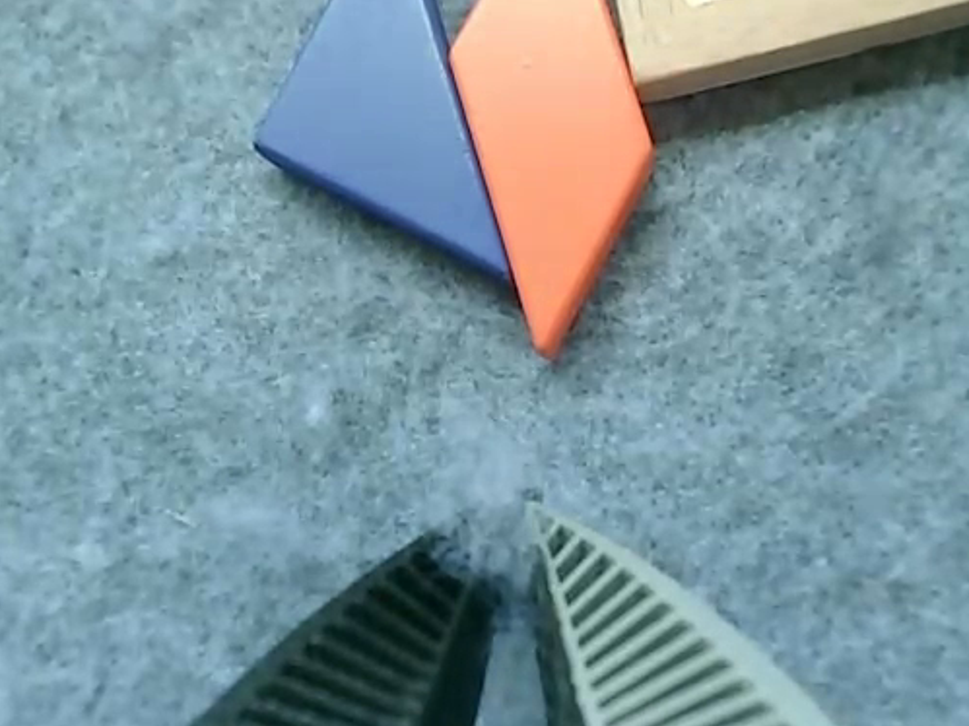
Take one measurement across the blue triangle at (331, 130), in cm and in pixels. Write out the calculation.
Real span ≈ 3.3 cm
Opposite edges: (259, 150), (457, 96)
Span in the image = √((457 - 259)² + (150 - 96)²) = 205 px
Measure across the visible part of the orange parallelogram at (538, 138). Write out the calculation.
Real span ≈ 2.5 cm
Opposite edges: (480, 156), (640, 109)
Span in the image = √((640 - 480)² + (156 - 109)²) = 167 px
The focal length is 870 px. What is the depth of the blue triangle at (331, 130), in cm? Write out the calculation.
Depth = focal length × real span / span in the image = 870 × 3.3 / 205 = 14.0 cm
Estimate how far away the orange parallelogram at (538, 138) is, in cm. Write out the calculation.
Depth = focal length × real span / span in the image = 870 × 2.5 / 167 = 13.0 cm
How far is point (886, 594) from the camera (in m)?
0.129
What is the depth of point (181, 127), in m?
0.152
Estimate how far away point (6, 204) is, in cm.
15.6
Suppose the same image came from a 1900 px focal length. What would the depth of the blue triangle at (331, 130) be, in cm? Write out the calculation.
Depth = focal length × real span / span in the image = 1900 × 3.3 / 205 = 30.6 cm
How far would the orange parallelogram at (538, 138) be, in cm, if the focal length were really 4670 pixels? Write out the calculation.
Depth = focal length × real span / span in the image = 4670 × 2.5 / 167 = 69.9 cm
